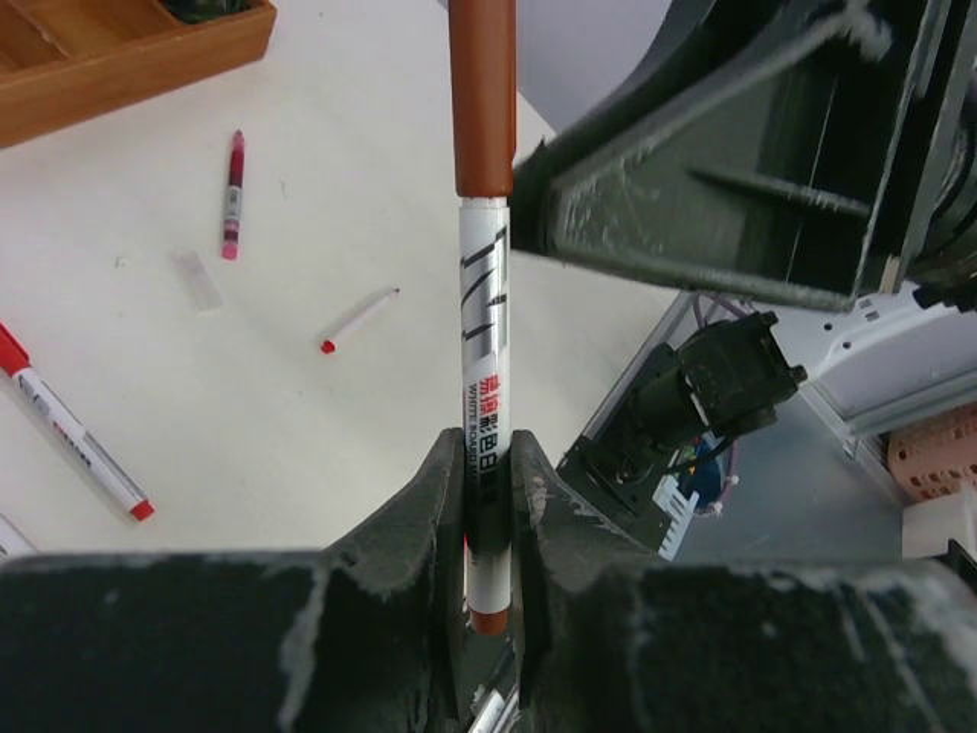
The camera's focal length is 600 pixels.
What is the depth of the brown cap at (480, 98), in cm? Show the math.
Physical span ≈ 1.1 cm
Endpoints: (452, 98), (515, 98)
Span in the image = 515 − 452 = 63 px
Distance = focal length × physical span / span in the image = 600 × 1.1 / 63 = 10.5 cm
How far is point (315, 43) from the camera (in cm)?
54.9
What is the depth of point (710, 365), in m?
0.453
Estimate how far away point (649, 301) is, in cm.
65.9
